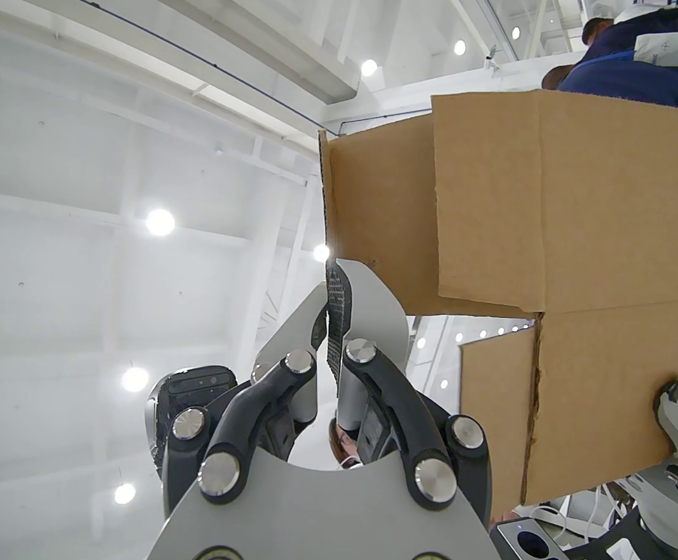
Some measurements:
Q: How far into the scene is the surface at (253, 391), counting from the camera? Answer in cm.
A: 7.9 centimeters
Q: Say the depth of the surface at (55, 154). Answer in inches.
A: 98.7 inches
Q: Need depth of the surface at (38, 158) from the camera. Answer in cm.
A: 243.8 centimeters
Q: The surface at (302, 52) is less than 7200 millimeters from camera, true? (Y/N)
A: Y
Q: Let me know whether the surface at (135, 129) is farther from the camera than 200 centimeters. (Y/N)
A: Y
